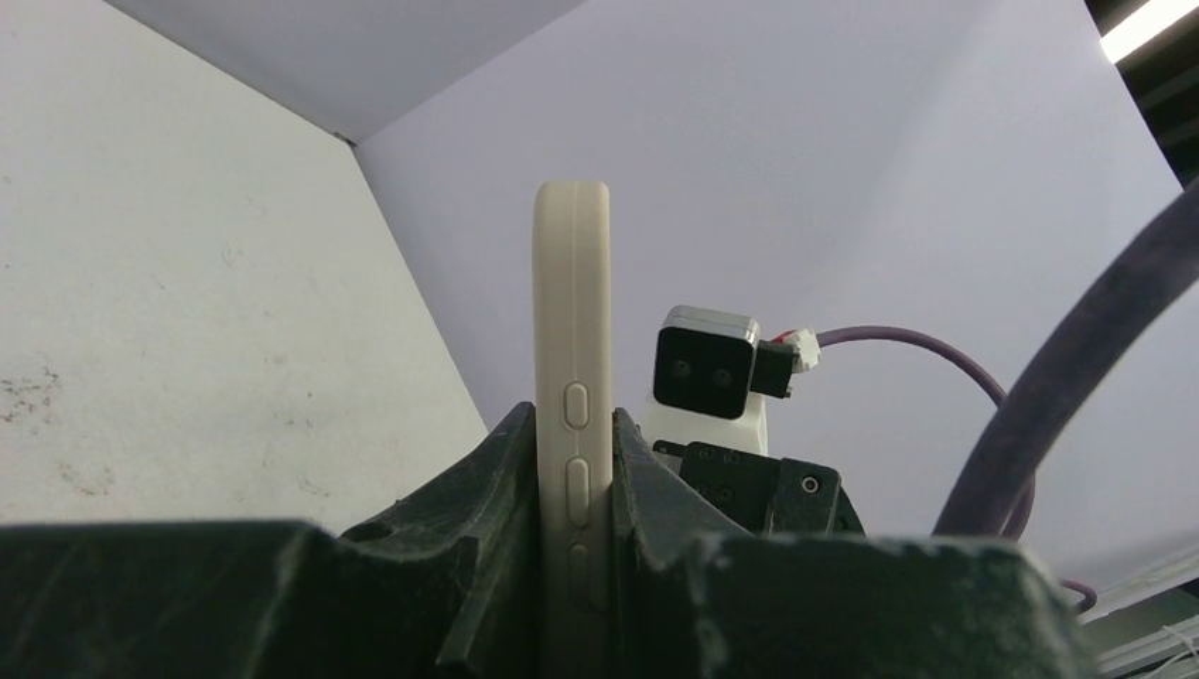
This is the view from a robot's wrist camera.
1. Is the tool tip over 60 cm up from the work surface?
No
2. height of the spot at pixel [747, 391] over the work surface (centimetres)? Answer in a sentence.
It's 29.9 cm up.
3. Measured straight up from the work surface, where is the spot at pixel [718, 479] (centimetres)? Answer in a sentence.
Its height is 27.2 cm.
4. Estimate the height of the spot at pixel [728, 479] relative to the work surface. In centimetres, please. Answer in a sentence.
Its height is 27.6 cm.
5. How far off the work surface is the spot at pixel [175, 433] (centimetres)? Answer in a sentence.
It's 0.0 cm up.
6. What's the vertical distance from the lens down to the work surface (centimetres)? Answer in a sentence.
The camera is at 29.2 cm.
